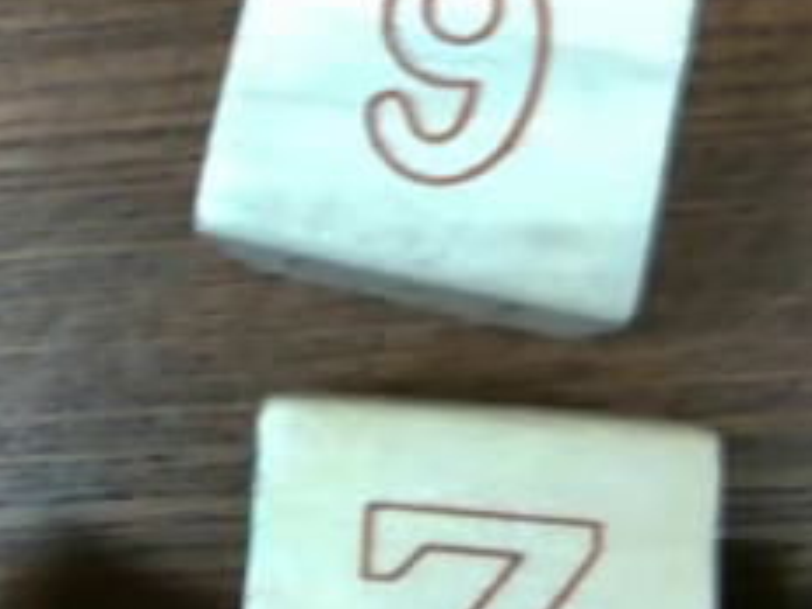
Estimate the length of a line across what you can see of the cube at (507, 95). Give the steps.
Real size ≈ 3.1 cm
Edge pixels: (236, 41), (672, 128)
Size in pixels = √((672 − 236)² + (128 − 41)²) = 445 px
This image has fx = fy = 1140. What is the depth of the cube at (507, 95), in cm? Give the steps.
Depth = focal length × real size ÷ size in pixels = 1140 × 3.1 ÷ 445 = 7.9 cm
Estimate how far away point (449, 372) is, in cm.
10.6
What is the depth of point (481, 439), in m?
0.077
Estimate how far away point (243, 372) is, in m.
0.107
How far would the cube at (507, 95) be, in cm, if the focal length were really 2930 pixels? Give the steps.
Depth = focal length × real size ÷ size in pixels = 2930 × 3.1 ÷ 445 = 20.4 cm
